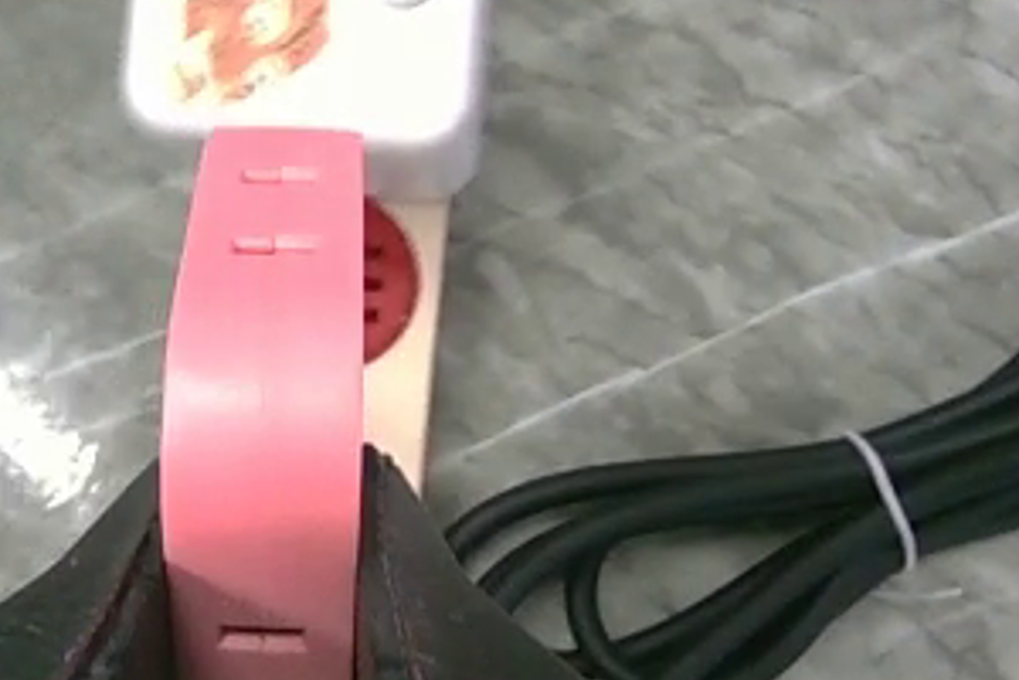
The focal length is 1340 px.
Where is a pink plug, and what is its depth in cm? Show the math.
Location: (259, 416)
Edge pixels: (161, 475), (358, 484)
Size in pixels = √((358 - 161)² + (484 - 475)²) = 197 px
Actual size ≈ 1.6 cm
Depth = focal length × actual size / size in pixels = 1340 × 1.6 / 197 = 10.9 cm
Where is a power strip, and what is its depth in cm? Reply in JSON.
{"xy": [409, 426], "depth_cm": 26.6}
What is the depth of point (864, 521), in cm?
26.3
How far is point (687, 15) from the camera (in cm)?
29.5
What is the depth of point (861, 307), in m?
0.289
